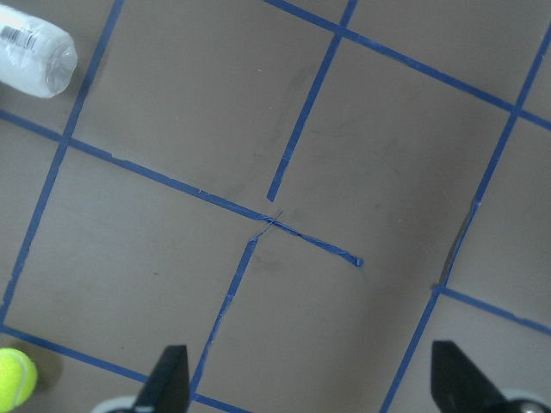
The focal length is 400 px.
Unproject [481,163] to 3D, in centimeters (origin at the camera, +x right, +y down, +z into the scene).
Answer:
(25.0, -5.4, 48.7)

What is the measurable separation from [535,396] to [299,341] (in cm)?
32.0

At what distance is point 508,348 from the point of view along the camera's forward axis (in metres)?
0.510

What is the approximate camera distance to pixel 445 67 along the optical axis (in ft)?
1.555

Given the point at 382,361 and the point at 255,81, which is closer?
the point at 255,81

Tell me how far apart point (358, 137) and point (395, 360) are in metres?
0.283

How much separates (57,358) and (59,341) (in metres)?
0.022

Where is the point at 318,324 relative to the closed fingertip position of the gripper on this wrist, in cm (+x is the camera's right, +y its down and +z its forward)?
(4.0, 8.7, 33.4)

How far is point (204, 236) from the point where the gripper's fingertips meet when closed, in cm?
33.2

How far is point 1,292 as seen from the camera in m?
0.469

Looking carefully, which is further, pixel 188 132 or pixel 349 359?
pixel 349 359

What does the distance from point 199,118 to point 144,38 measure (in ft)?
0.354

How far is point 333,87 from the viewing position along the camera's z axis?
0.470m

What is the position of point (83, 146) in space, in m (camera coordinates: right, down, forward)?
(-0.222, -0.071, 0.460)

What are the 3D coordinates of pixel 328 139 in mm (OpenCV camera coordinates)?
(61, -81, 475)

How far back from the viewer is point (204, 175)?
0.471m

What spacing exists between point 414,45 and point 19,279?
54.1cm

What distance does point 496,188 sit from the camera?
49.1cm

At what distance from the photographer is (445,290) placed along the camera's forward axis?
499 mm

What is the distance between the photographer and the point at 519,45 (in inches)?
18.76

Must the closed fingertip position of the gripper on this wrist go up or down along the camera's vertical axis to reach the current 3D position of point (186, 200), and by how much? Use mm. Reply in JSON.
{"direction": "up", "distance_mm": 67}

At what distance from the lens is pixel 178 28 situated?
1.490ft

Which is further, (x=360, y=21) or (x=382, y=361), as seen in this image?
(x=382, y=361)

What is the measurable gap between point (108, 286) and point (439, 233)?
40.6 centimetres

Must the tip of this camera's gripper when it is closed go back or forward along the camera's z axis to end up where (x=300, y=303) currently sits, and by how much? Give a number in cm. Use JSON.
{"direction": "forward", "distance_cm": 33.0}
